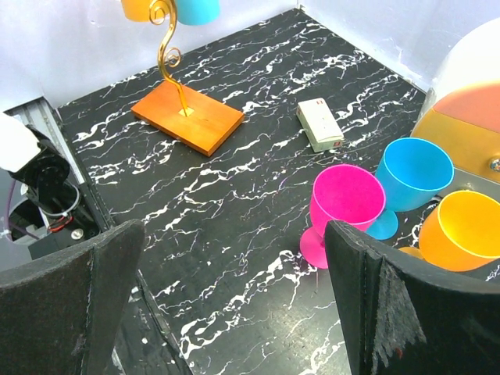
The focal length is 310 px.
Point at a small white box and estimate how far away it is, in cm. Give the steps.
Position in the image: (325, 136)
Edge pixels: (305, 131), (333, 118)
Apparent size = √((333 − 305)² + (131 − 118)²) = 31 px
Real size ≈ 6.0 cm
Distance = focal length × real size / apparent size = 310 × 6.0 / 31 = 60.0 cm
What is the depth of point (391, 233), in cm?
50.5
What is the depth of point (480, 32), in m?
0.445
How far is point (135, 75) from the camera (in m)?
0.740
